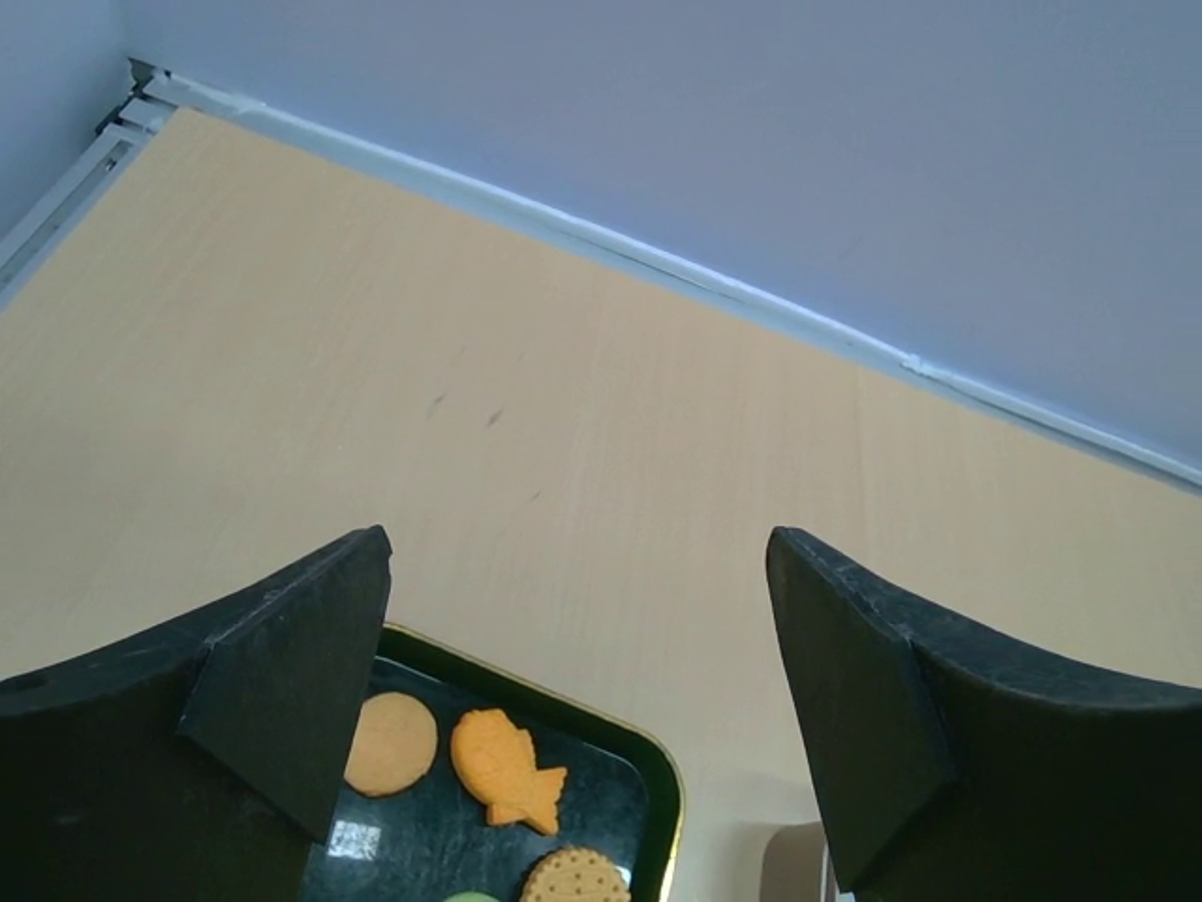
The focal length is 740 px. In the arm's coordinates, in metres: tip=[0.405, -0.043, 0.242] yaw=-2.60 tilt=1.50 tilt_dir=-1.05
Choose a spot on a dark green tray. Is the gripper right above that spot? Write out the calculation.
Dark green tray: pixel (419, 844)
Going straight down, the gripper lands at: (430, 763)
Offset right in the picture: about 0.001 m
Offset up in the picture: about -0.030 m
Picture right, in the arm's axes = (cos(yaw), sin(yaw)) = (cos(-2.60), sin(-2.60)) = (-0.857, -0.516)
Picture up, in the arm's axes = (-sin(yaw), cos(yaw)) = (0.516, -0.857)
Move = offset right * picture right + offset up * picture up = 0.001 * (-0.857, -0.516) + (-0.030) * (0.516, -0.857) = (-0.016, 0.025) m
Target = tip + move = (0.405, -0.043) + (-0.016, 0.025) = (0.389, -0.018) m
Length of the move = sqrt((-0.016)^2 + 0.025^2) = 0.030 m
Lined up (within 0.02 m)? 0.030 >= 0.02, so no
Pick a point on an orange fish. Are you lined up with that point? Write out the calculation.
Orange fish: pixel (498, 771)
Going straight down, the gripper lands at: (430, 763)
Offset right in the picture: about 0.028 m
Offset up in the picture: about -0.002 m
Picture right, in the arm's axes = (cos(yaw), sin(yaw)) = (cos(-2.60), sin(-2.60)) = (-0.857, -0.516)
Picture up, in the arm's axes = (-sin(yaw), cos(yaw)) = (0.516, -0.857)
Move = offset right * picture right + offset up * picture up = 0.028 * (-0.857, -0.516) + (-0.002) * (0.516, -0.857) = (-0.025, -0.013) m
Target = tip + move = (0.405, -0.043) + (-0.025, -0.013) = (0.380, -0.056) m
Length of the move = sqrt((-0.025)^2 + (-0.013)^2) = 0.028 m
Lined up (within 0.02 m)? 0.028 >= 0.02, so no
